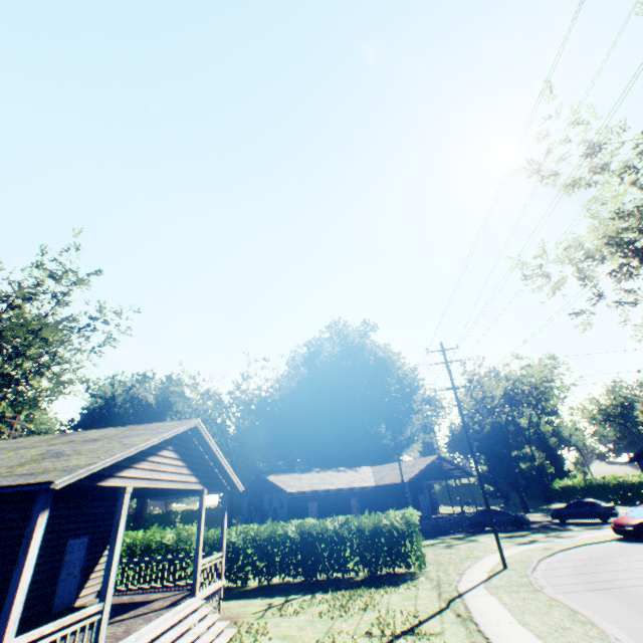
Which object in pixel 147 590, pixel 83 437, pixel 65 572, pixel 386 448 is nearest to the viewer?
pixel 83 437

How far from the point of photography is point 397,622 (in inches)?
414

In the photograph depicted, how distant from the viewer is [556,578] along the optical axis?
44.2 ft

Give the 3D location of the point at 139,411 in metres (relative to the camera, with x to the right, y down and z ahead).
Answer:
(-32.79, 16.17, 57.81)

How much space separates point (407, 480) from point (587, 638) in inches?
893

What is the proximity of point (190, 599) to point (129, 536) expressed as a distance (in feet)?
31.6

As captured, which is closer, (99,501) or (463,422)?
(99,501)

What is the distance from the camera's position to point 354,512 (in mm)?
35031

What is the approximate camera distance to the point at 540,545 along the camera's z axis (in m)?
19.8

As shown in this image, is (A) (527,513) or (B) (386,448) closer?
(A) (527,513)

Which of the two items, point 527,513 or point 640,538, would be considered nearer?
point 640,538

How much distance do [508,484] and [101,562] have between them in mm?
56864

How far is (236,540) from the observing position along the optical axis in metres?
17.5

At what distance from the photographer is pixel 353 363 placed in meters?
52.3

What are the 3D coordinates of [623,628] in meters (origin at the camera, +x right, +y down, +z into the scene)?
(8.11, 8.25, 8.64)

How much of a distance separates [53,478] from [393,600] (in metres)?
13.1

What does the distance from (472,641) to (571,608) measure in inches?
157

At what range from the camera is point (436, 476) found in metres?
32.9

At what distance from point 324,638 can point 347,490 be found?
23.5 meters

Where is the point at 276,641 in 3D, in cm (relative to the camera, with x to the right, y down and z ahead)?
(-138, 990, 995)

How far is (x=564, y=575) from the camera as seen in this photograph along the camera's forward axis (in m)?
13.8

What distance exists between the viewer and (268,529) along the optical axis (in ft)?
57.9

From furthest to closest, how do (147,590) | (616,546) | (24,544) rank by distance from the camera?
(616,546)
(147,590)
(24,544)
